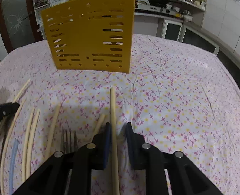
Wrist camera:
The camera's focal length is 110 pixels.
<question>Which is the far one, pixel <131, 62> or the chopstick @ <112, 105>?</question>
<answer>pixel <131, 62></answer>
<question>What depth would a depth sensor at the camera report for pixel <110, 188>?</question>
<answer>about 7.9 centimeters</answer>
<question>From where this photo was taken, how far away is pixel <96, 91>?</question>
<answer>about 15.7 centimeters</answer>
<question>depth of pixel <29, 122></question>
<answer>about 11.5 centimeters</answer>
